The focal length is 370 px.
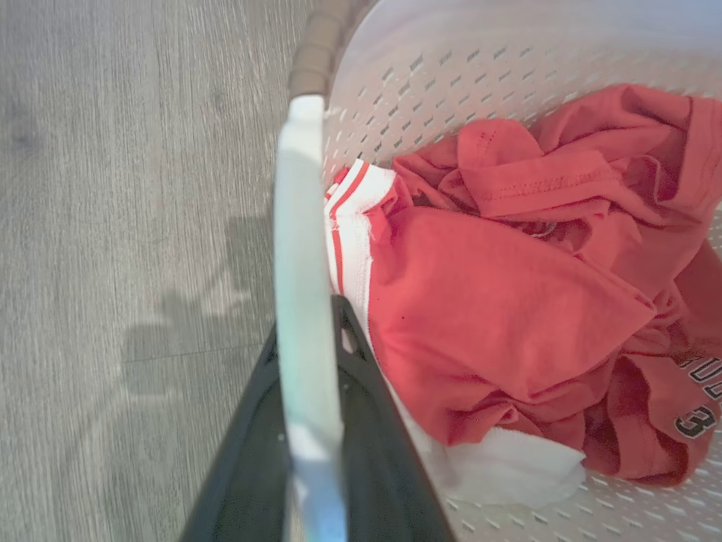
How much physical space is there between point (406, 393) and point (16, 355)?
253mm

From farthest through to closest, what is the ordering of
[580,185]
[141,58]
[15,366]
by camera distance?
[141,58], [15,366], [580,185]

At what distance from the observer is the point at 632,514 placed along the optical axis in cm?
18.7

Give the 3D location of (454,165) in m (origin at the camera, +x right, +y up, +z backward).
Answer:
(0.048, 0.054, -0.192)

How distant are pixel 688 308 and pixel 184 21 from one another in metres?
0.376

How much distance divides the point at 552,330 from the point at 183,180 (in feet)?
0.794

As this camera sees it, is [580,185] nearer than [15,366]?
Yes

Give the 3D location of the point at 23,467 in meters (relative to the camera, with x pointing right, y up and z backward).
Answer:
(-0.222, -0.130, -0.219)

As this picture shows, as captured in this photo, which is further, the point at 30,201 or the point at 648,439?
the point at 30,201

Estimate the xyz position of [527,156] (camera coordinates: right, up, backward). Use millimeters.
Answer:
(82, 56, -187)

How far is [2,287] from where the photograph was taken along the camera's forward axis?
0.725 feet

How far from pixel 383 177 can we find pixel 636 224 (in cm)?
13.0

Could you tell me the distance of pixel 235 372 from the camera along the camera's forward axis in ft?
0.819

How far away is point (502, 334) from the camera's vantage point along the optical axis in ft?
0.588

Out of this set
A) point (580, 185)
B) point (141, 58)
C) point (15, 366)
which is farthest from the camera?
point (141, 58)

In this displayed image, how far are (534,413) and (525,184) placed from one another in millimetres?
113

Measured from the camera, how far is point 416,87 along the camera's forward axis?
0.503 feet

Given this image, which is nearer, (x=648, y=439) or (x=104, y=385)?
(x=648, y=439)

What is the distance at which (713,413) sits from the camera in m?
0.206

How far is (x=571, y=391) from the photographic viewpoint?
0.632 ft

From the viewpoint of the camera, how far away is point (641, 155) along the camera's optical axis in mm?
186

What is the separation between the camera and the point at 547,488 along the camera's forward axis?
0.189 metres

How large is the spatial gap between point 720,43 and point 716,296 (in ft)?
0.448
